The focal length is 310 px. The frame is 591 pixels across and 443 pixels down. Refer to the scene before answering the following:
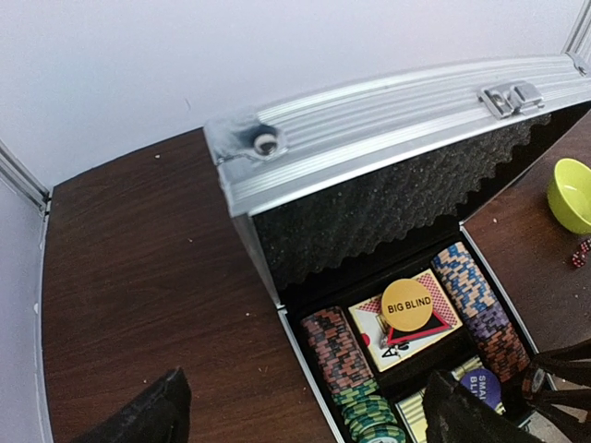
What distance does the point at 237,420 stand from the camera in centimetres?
24.5

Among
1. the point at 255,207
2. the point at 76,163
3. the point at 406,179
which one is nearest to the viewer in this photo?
the point at 255,207

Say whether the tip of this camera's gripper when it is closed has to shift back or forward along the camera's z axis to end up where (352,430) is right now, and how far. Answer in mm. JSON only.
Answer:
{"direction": "forward", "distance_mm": 121}

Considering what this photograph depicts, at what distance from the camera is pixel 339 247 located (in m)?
0.22

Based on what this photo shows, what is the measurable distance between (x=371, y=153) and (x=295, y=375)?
24.4 cm

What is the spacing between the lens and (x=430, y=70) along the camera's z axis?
9.0cm

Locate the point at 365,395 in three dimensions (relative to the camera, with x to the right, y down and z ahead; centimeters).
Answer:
(4.8, 12.9, 21.7)

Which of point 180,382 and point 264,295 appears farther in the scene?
point 264,295

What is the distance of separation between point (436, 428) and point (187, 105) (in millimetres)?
458

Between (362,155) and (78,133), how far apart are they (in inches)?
18.29

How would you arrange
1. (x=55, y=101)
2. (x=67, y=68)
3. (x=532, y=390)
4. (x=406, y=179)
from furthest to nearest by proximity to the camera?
1. (x=55, y=101)
2. (x=67, y=68)
3. (x=532, y=390)
4. (x=406, y=179)

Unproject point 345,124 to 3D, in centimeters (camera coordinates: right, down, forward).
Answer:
(1.1, -2.9, 8.0)

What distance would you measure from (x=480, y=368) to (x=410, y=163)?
0.21m

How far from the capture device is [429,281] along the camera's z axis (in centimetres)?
27.8

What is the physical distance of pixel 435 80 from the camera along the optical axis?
3.49 inches

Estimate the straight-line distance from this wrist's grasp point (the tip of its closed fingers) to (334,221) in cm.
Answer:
9.0

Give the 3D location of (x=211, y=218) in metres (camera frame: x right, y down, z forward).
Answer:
(-0.107, -0.014, 0.352)

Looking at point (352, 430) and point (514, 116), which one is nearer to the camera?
point (514, 116)

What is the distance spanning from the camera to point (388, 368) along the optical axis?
9.77 inches

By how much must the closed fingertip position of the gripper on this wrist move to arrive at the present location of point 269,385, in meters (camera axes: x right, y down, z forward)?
(-0.033, 0.090, 0.169)

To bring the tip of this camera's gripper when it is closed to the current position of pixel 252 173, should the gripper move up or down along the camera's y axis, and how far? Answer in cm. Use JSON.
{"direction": "up", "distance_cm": 6.7}

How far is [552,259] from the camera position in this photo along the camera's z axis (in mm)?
306

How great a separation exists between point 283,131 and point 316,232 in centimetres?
9.3

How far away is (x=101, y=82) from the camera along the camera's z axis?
31.7 centimetres

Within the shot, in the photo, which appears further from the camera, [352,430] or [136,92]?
[136,92]

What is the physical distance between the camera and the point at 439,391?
0.08 m

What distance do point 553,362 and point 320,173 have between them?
0.25 m
